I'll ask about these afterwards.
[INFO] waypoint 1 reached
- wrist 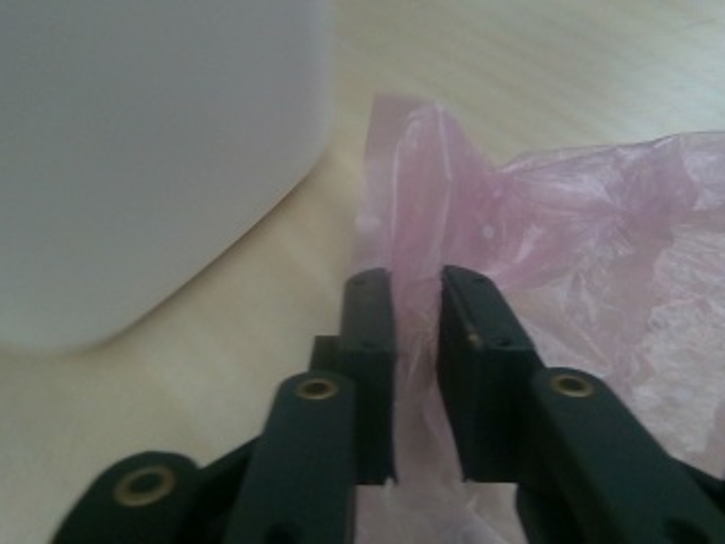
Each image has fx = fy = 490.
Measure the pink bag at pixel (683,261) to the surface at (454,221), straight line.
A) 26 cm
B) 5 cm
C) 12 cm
B)
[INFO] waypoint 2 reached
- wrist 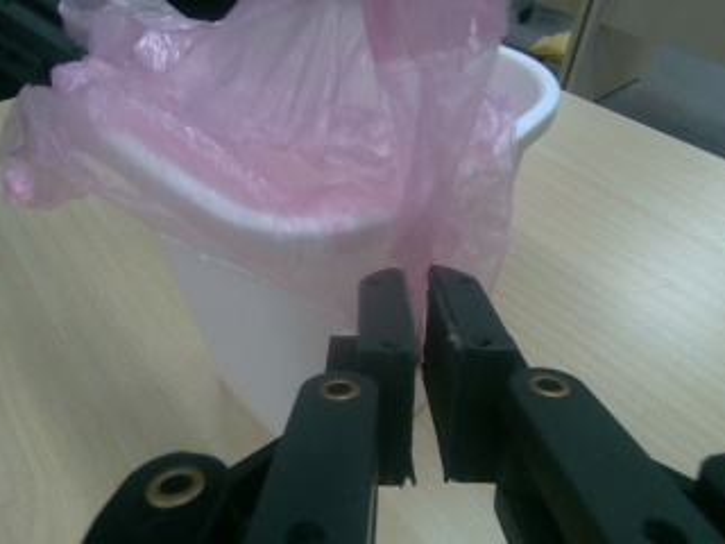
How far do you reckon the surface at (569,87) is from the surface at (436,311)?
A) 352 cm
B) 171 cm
B)
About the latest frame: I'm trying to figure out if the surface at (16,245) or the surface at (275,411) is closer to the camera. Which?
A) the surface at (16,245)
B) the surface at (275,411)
B)
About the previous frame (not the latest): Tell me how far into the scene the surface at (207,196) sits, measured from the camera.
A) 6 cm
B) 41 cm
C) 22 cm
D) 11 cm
D)
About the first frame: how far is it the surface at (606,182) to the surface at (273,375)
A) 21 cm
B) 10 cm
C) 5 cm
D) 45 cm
B)
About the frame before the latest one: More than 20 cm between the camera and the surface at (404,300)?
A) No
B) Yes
A)
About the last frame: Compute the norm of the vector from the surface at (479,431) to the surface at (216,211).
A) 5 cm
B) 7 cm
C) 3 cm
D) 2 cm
B)
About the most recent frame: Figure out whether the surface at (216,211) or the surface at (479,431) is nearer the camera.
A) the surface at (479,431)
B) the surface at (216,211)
A)
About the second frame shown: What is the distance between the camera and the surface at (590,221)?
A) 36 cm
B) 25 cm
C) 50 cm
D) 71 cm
A)
